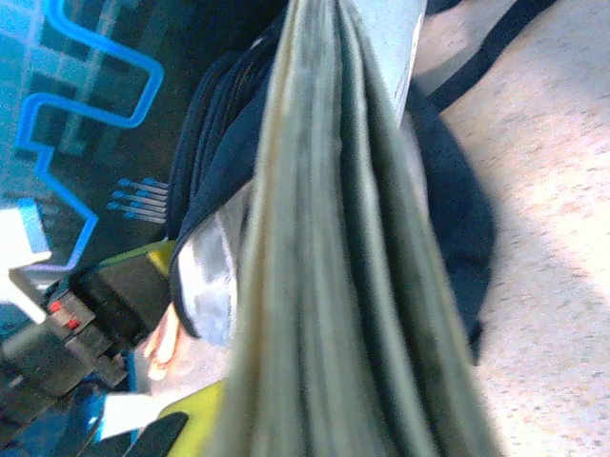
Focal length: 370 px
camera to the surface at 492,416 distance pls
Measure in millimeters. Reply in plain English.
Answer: Somewhere near 276 millimeters.
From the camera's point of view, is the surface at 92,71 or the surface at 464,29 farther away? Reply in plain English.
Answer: The surface at 92,71 sits farther back.
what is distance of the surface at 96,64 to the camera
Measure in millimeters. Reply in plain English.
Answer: Close to 511 millimeters.
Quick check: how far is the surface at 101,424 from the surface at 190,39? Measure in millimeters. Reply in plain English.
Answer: Roughly 689 millimeters.
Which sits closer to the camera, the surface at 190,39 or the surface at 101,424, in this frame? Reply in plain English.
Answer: Pretty sure it's the surface at 190,39.
